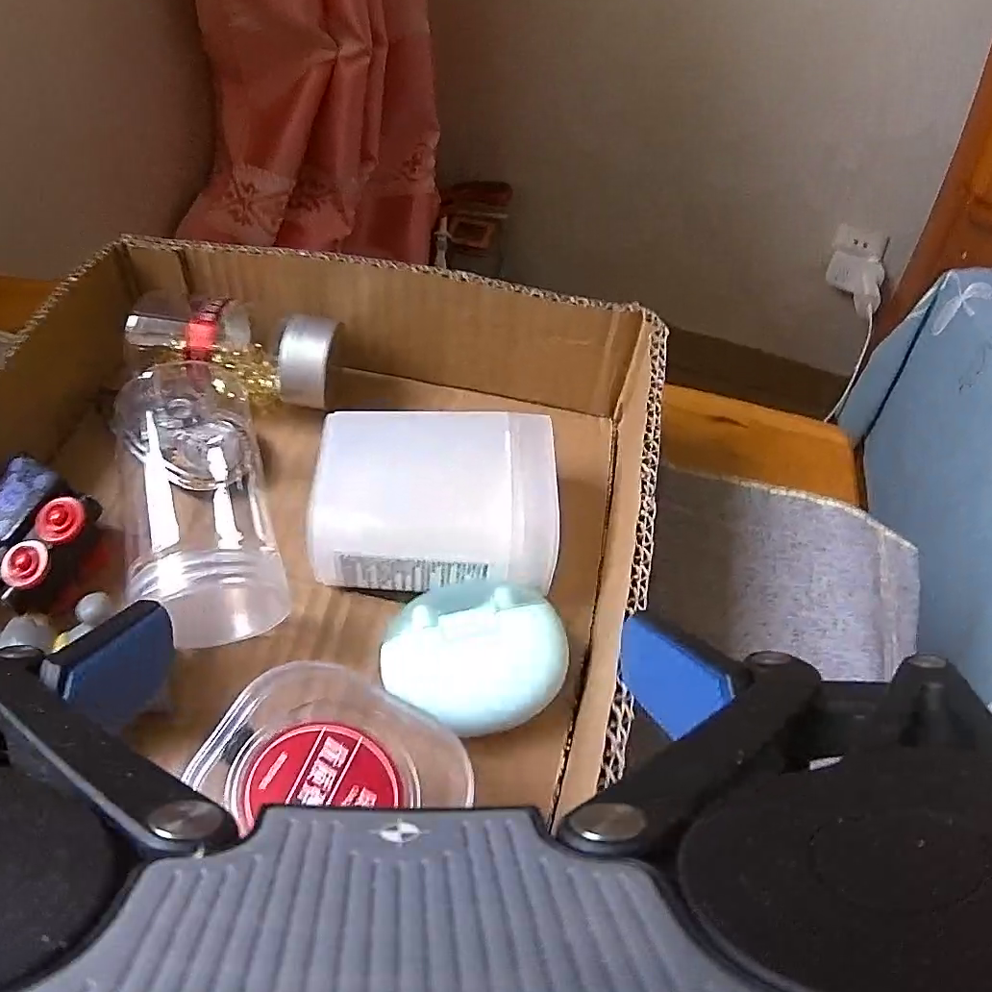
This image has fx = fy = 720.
What's the camera's distance to the box?
(A) 0.16 m
(B) 0.31 m
Answer: B
Looking at the white container at pixel (420, 501), how wide is it?
(A) 0.08 m
(B) 0.02 m
(C) 0.17 m
(D) 0.04 m
Answer: A
what depth is the white container at pixel (420, 501) at
(A) 0.11 m
(B) 0.47 m
(C) 0.05 m
(D) 0.23 m
Answer: D
